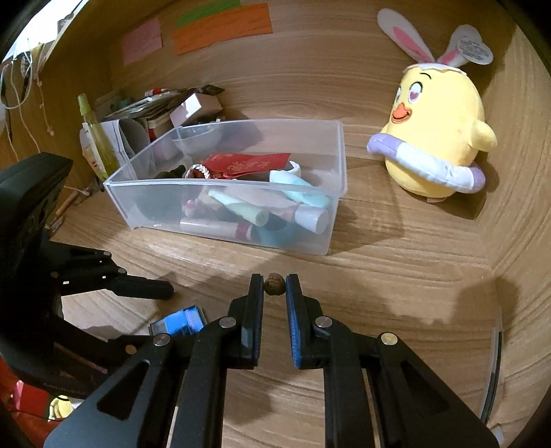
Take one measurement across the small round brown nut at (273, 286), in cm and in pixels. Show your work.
True span: about 1.4 cm
Edge pixels: (273, 272), (274, 295)
Span in the image = sqrt((274 - 273)^2 + (295 - 272)^2) = 23 px
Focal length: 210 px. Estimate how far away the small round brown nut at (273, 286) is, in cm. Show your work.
Depth = focal length * true span / span in the image = 210 * 1.4 / 23 = 12.8 cm
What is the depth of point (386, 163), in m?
0.226
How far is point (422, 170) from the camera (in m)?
0.157
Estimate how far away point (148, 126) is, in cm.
31.2
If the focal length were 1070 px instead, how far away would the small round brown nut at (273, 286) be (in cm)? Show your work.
Depth = focal length * true span / span in the image = 1070 * 1.4 / 23 = 65.1 cm
